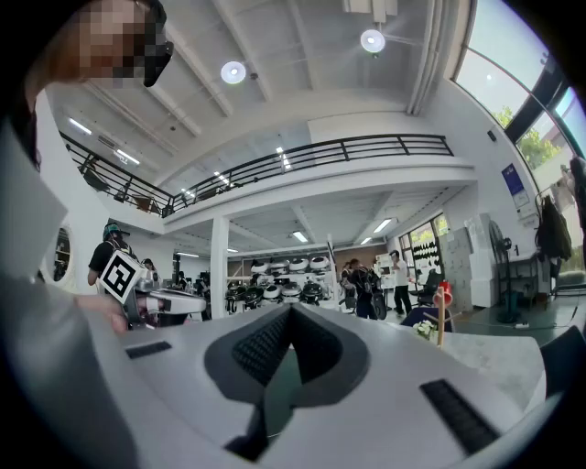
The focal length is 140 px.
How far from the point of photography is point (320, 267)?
6.510 feet

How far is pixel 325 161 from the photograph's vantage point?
100.39 inches

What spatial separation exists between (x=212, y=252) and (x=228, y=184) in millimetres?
1696

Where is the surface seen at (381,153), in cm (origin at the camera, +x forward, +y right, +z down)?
(228.4, 172.7, -165.9)

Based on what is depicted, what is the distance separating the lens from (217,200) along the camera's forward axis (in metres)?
2.603

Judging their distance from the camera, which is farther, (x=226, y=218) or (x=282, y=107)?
(x=282, y=107)

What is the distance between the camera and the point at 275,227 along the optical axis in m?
4.247

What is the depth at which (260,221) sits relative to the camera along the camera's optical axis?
3.678m

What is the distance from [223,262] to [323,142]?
3.191 metres

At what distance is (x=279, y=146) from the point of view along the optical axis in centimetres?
533.2

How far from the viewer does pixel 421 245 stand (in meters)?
4.114

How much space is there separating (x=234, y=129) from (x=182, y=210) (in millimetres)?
2867

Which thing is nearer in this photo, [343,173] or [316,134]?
[343,173]

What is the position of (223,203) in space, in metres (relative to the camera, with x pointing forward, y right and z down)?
(2.629, -1.496, -0.654)

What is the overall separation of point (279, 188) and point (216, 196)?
143.5cm

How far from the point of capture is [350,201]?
2.880 metres
